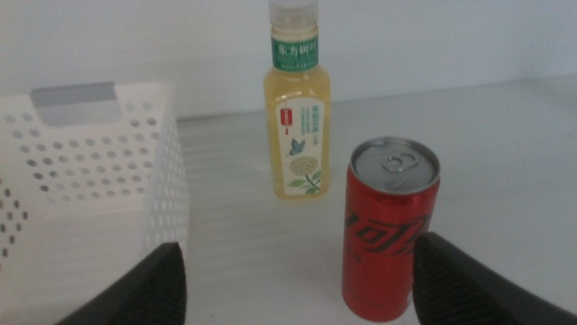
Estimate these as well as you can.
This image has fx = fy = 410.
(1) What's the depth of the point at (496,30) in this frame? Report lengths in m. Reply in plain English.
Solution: Measured from the camera, the point at (496,30) is 0.537m away.
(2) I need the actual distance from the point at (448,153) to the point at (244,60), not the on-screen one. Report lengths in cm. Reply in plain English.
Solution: The vector from the point at (448,153) to the point at (244,60) has a length of 27.5cm.
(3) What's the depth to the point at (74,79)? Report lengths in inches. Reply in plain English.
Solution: The distance between the lens and the point at (74,79) is 19.9in.
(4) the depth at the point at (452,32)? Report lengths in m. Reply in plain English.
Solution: The z-distance from the camera to the point at (452,32) is 0.532m.
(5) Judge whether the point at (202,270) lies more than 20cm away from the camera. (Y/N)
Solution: Y
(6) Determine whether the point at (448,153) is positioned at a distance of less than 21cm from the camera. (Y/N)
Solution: N
